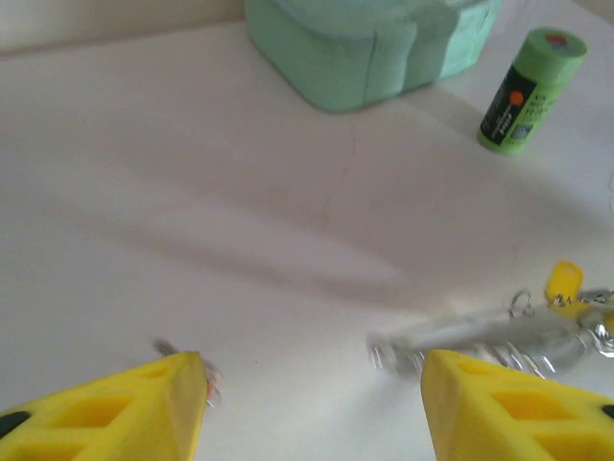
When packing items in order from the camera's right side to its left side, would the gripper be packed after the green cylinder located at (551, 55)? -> yes
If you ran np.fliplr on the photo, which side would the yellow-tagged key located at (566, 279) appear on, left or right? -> left
